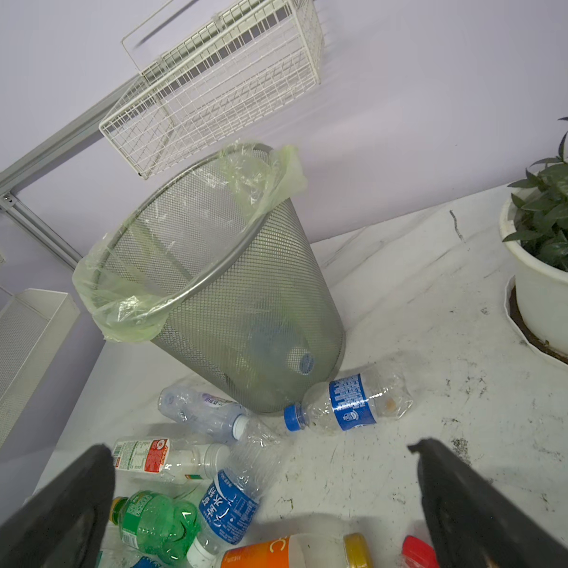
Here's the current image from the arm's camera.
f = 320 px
Q1. What's the along-axis gap between the gripper tips and the inner bottle seen at 279,354?
A1. Approx. 9.3 inches.

Q2. Relative to where the hand is now, is the inner bottle seen at 279,354 left or right?
A2. From what I can see, right.

